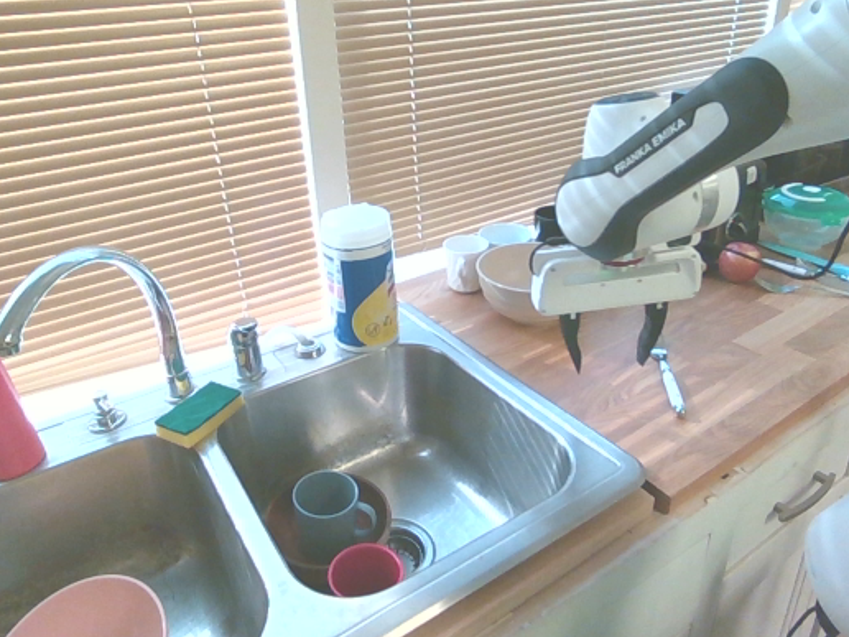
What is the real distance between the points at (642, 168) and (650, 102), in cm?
16.5
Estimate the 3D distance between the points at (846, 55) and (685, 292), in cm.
41.4
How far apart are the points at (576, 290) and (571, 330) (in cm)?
6.0
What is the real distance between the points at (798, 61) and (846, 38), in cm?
3.0
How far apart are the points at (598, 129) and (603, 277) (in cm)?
18.4
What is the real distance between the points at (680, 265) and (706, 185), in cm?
18.5
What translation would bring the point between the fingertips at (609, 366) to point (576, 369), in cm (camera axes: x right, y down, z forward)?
-4.6, 0.2, -1.3
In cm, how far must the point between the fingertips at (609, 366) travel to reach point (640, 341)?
5.1
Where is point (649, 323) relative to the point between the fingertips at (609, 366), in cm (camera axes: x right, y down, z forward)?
3.6, -6.0, -3.8
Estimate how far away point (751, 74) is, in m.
0.450
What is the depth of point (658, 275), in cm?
77.4
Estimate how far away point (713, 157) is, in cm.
48.4
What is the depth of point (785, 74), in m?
0.441
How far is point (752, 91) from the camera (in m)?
0.450
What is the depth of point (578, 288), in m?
0.777
